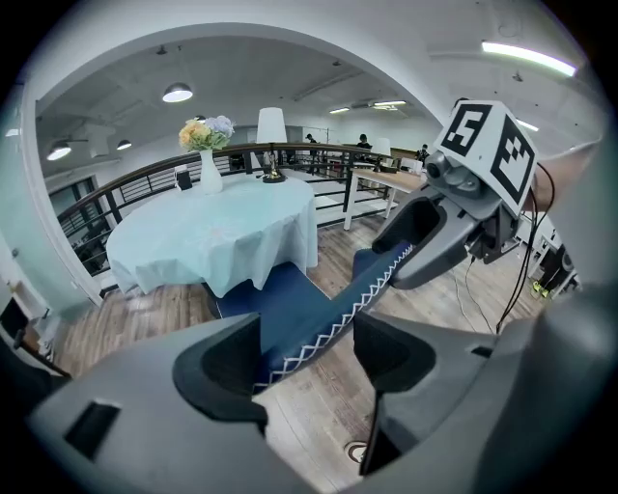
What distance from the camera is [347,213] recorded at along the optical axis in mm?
1759

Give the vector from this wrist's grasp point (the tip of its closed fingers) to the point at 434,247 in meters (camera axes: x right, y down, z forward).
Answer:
(0.098, -0.051, -0.009)

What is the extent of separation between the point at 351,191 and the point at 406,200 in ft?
5.168

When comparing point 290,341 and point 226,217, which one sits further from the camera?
point 226,217

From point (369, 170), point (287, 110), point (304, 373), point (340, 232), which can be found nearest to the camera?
point (304, 373)

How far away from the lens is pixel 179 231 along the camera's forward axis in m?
0.314

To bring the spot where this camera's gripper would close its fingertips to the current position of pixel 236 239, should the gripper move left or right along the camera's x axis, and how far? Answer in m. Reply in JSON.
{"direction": "left", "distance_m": 0.167}

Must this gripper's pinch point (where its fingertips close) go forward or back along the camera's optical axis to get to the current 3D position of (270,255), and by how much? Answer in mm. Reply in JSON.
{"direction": "forward", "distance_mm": 281}

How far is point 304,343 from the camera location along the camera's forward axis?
72 mm

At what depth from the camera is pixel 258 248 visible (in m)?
0.356

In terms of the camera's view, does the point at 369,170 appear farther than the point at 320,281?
Yes

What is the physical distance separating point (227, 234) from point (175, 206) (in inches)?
16.55

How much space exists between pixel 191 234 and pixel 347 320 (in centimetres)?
38.3

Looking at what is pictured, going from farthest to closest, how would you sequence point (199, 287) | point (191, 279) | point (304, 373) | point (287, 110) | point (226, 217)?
point (287, 110), point (199, 287), point (304, 373), point (226, 217), point (191, 279)

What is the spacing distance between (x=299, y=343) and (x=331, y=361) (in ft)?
2.817

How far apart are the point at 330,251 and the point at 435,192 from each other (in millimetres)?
1370

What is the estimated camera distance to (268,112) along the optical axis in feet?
1.782

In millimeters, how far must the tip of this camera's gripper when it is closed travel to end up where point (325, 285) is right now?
1065

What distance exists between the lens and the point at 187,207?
44.8 centimetres

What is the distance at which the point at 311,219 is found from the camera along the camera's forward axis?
22.95 inches

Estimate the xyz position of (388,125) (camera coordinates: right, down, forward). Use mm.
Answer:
(3219, -4781, 4441)

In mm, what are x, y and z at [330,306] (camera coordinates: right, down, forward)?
(15, 41, 91)

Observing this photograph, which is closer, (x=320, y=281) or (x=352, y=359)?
(x=352, y=359)

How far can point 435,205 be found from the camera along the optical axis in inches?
4.95

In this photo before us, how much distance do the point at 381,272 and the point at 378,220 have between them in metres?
2.314

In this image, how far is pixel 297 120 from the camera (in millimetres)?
4833

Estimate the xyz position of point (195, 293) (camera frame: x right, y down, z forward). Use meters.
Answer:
(-0.913, 0.398, 0.978)
